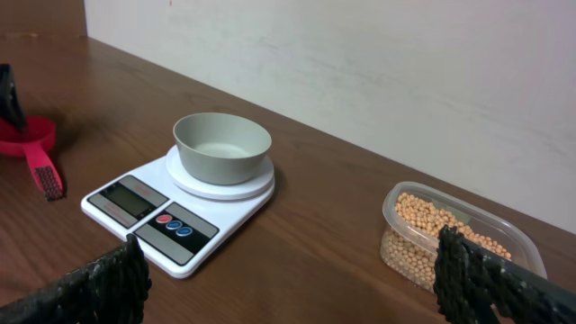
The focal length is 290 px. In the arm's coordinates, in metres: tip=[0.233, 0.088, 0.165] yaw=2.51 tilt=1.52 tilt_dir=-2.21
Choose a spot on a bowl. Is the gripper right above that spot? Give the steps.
Bowl: at (222, 142)
Where the gripper would land: below the image
Error right in the image: about -0.070 m
Error up in the image: about 0.311 m
Image right, in the arm's axes = (cos(yaw), sin(yaw)) = (cos(2.51), sin(2.51)) = (-0.807, 0.590)
Image up, in the arm's axes = (-sin(yaw), cos(yaw)) = (-0.590, -0.807)
Move = error right * image right + error up * image up = -0.070 * (-0.807, 0.590) + 0.311 * (-0.590, -0.807) = (-0.127, -0.292) m
Goal = tip + move = (0.233, 0.088) + (-0.127, -0.292) = (0.106, -0.204) m
Distance to move = sqrt((-0.127)^2 + (-0.292)^2) = 0.318 m
Lined up (within 0.02 m)? 0.318 >= 0.02, so no
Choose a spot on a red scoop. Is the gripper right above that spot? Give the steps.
Red scoop: at (29, 144)
Where the gripper would land: below the image
Error right in the image: about -0.295 m
Error up in the image: about 0.253 m
Image right, in the arm's axes = (cos(yaw), sin(yaw)) = (cos(2.51), sin(2.51)) = (-0.807, 0.590)
Image up, in the arm's axes = (-sin(yaw), cos(yaw)) = (-0.590, -0.807)
Move = error right * image right + error up * image up = -0.295 * (-0.807, 0.590) + 0.253 * (-0.590, -0.807) = (0.089, -0.378) m
Goal = tip + move = (0.233, 0.088) + (0.089, -0.378) = (0.322, -0.290) m
Distance to move = sqrt(0.089^2 + (-0.378)^2) = 0.388 m
Lined up (within 0.02 m)? 0.388 >= 0.02, so no
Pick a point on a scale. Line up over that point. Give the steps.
Scale: at (183, 212)
Where the gripper would land: below the image
Error right in the image: about -0.087 m
Error up in the image: about 0.189 m
Image right, in the arm's axes = (cos(yaw), sin(yaw)) = (cos(2.51), sin(2.51)) = (-0.807, 0.590)
Image up, in the arm's axes = (-sin(yaw), cos(yaw)) = (-0.590, -0.807)
Move = error right * image right + error up * image up = -0.087 * (-0.807, 0.590) + 0.189 * (-0.590, -0.807) = (-0.041, -0.204) m
Goal = tip + move = (0.233, 0.088) + (-0.041, -0.204) = (0.192, -0.116) m
Distance to move = sqrt((-0.041)^2 + (-0.204)^2) = 0.208 m
Already lined up (within 0.02 m)? 0.208 >= 0.02, so no
